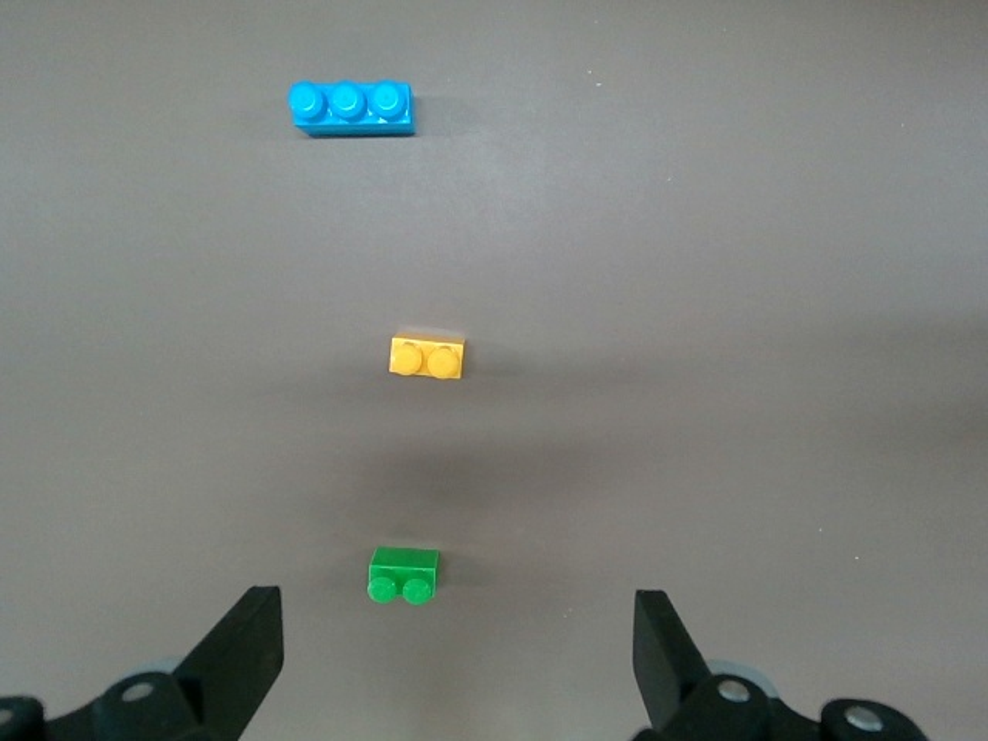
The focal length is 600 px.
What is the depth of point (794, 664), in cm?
63.8
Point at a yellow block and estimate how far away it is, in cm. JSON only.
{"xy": [429, 357], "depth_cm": 51.7}
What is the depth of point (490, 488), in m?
0.586
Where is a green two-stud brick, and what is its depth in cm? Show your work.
Pixel: (405, 573)
Opposite edges: (367, 573), (438, 578)
Apparent size = sqrt((438 - 367)^2 + (578 - 573)^2) = 71 px
Physical size: about 6.6 cm
Distance = focal length * physical size / apparent size = 600 * 6.6 / 71 = 55.8 cm
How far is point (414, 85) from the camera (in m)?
0.509
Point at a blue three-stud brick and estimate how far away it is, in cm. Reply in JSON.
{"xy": [351, 107], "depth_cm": 46.8}
